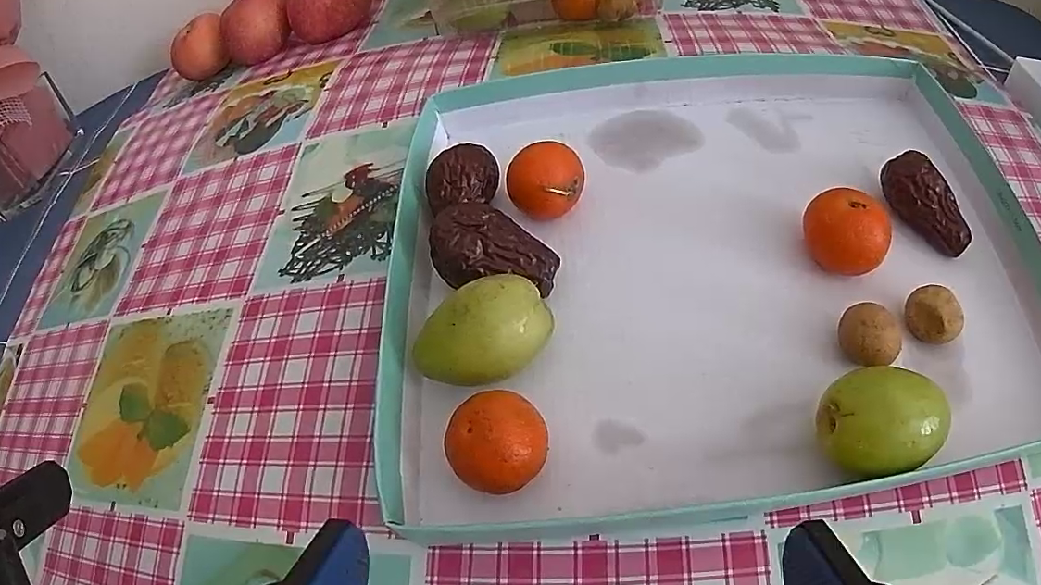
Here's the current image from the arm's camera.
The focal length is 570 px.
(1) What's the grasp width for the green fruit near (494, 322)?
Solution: 3.6 cm.
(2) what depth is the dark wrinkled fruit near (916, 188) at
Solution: 21.5 cm.
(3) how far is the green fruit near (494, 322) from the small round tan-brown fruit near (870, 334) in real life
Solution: 13.8 cm.
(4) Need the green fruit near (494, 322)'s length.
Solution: 5.1 cm.
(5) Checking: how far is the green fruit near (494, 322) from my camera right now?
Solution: 19.4 cm.
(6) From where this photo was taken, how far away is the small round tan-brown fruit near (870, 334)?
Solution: 19.1 cm.
